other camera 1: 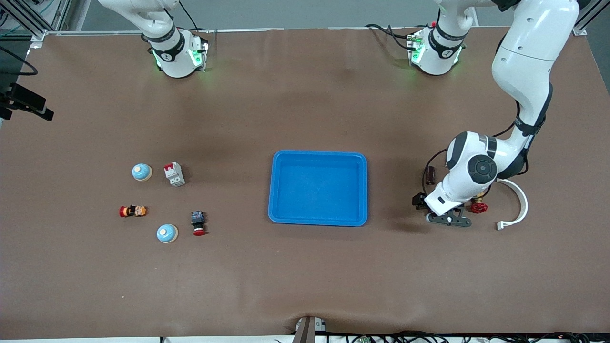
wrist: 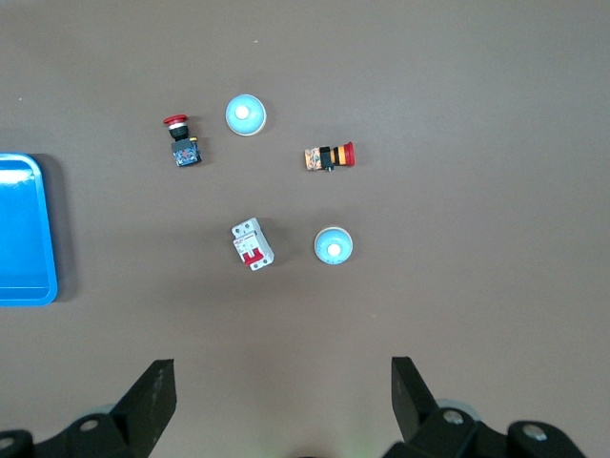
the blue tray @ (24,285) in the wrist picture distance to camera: 66.5 cm.
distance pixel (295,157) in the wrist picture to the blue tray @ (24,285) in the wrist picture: 54.6 cm.
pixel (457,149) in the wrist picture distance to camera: 59.3 cm.
